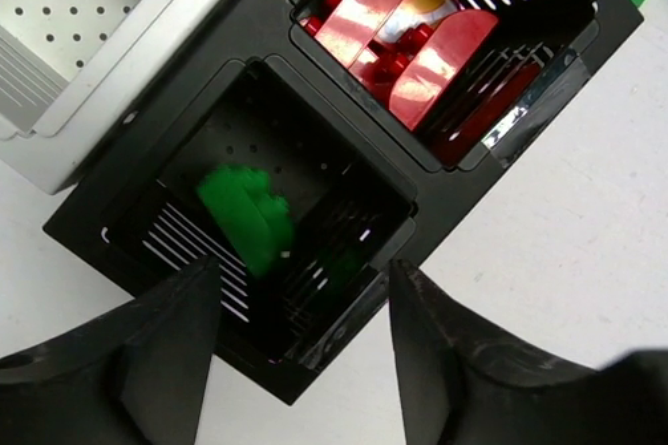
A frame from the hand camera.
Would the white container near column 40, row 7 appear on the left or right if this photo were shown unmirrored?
left
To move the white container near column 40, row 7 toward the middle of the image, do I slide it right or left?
right
